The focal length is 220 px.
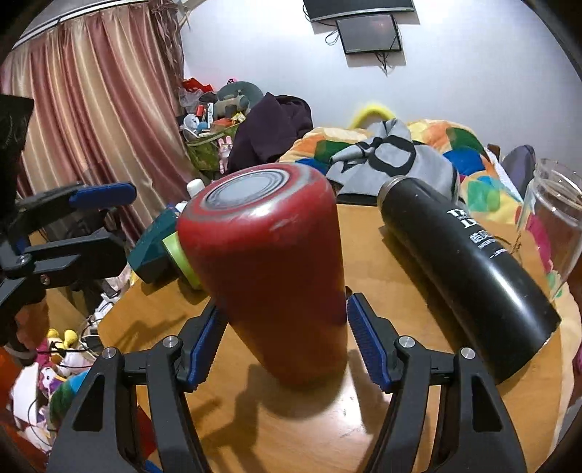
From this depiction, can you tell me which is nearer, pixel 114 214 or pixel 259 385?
pixel 259 385

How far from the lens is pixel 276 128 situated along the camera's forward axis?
87.8 cm

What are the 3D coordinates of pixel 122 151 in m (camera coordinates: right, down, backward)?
(-1.269, -0.700, -1.306)

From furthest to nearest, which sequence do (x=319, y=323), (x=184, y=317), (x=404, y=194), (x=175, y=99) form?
(x=175, y=99) > (x=184, y=317) > (x=404, y=194) > (x=319, y=323)

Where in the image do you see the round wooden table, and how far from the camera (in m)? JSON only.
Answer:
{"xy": [291, 429], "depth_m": 0.107}

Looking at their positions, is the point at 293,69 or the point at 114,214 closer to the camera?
the point at 114,214

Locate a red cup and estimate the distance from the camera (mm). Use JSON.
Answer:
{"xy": [269, 276], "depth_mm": 68}

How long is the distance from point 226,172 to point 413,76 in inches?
55.87

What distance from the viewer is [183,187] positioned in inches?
71.49

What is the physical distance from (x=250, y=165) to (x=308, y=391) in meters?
0.985

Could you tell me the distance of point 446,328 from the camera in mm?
131

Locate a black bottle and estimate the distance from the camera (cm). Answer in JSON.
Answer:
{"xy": [469, 269], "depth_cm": 10.7}

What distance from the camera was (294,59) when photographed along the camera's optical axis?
1.322 metres

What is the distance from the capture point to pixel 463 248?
115 mm

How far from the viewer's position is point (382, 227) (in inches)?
9.62

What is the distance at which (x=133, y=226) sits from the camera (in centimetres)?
150.7

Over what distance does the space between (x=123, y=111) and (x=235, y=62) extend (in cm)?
105.3

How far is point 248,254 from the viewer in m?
0.062

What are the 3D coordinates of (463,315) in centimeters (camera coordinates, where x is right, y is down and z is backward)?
(11.7, 4.8, -10.7)

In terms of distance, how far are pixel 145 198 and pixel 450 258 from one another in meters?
1.905
